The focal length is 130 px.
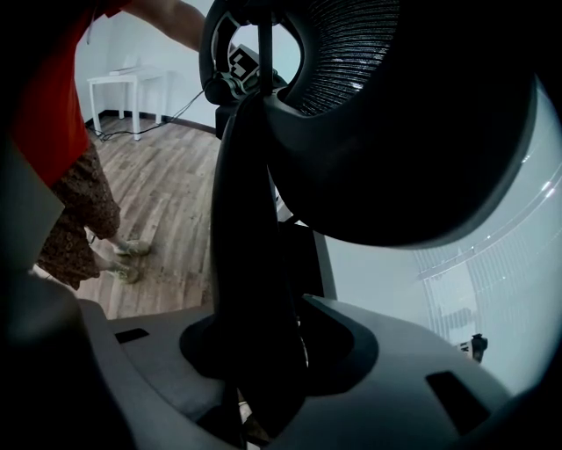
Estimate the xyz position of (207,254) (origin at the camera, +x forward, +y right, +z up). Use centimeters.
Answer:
(88.4, -53.3, -21.4)

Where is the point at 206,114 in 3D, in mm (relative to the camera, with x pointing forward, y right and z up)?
(1449, -1077, 1602)

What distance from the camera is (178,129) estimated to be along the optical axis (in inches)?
52.08

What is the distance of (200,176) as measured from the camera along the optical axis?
1.179 meters

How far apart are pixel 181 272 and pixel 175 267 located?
0.170 ft

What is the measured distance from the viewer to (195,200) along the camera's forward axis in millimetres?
1031

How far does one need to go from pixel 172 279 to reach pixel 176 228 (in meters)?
0.367

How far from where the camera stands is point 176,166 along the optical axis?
1.078 metres

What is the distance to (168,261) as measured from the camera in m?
0.716

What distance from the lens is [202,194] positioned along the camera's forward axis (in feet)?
3.597

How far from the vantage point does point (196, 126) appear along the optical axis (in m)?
1.493

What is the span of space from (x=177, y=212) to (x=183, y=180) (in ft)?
1.194

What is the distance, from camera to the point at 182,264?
2.495 feet

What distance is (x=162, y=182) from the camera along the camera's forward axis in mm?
926

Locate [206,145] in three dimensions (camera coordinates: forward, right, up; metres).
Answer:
(1.443, -0.963, 1.033)
